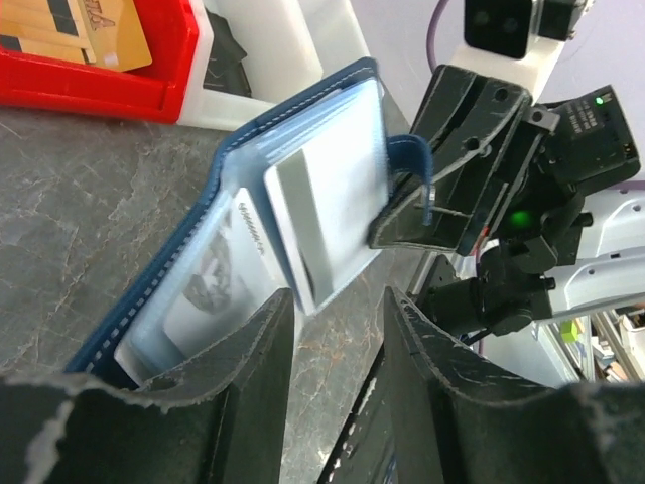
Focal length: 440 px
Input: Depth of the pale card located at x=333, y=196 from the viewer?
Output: The camera is 17.7 cm from the pale card located at x=333, y=196.
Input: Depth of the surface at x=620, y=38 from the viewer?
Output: The camera is 55.8 cm from the surface at x=620, y=38.
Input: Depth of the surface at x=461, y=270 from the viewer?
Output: The camera is 64.3 cm from the surface at x=461, y=270.
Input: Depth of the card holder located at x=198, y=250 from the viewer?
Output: The camera is 12.7 cm from the card holder located at x=198, y=250.
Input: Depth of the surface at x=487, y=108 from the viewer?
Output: The camera is 23.4 cm from the surface at x=487, y=108.
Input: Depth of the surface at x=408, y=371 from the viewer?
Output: The camera is 8.8 cm from the surface at x=408, y=371.
